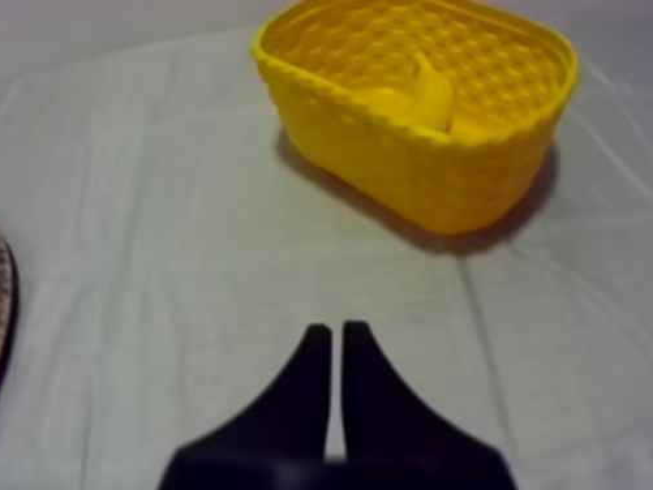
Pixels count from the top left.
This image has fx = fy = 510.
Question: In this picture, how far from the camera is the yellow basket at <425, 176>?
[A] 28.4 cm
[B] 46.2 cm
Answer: A

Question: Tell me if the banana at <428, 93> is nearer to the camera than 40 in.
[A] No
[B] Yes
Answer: B

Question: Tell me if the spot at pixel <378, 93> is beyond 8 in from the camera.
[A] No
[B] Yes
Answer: B

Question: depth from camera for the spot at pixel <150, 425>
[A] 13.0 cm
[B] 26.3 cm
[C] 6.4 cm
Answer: B

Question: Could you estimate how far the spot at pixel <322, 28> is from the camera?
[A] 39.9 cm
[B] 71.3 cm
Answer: A

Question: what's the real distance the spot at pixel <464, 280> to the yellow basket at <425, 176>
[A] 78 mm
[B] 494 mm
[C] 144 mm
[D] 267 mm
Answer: A

